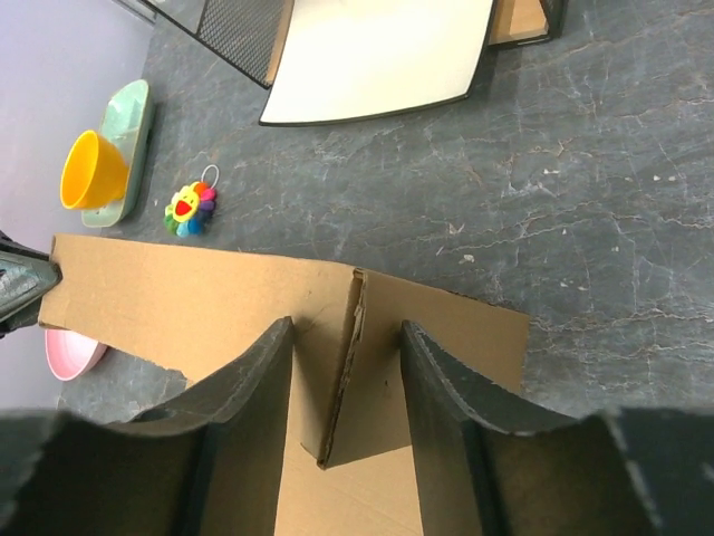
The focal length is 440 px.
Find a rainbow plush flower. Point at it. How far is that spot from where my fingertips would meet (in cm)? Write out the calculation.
Where the fingertips would meet: pixel (349, 330), depth ≈ 14.9 cm
Rainbow plush flower: pixel (192, 207), depth ≈ 49.2 cm
Ahead = object depth - fingertip depth = 49.2 - 14.9 = 34.3 cm
Right of the fingertips ≈ -18.2 cm
Down from the fingertips ≈ -9.1 cm
Straight-line distance = sqrt(ahead^2 + right^2 + down^2) = sqrt(34.3^2 + (-18.2)^2 + (-9.1)^2) = 39.9 cm
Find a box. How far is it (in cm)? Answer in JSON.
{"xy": [182, 307], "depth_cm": 19.0}
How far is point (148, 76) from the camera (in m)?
0.671
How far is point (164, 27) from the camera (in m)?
0.672
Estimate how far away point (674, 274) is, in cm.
23.2
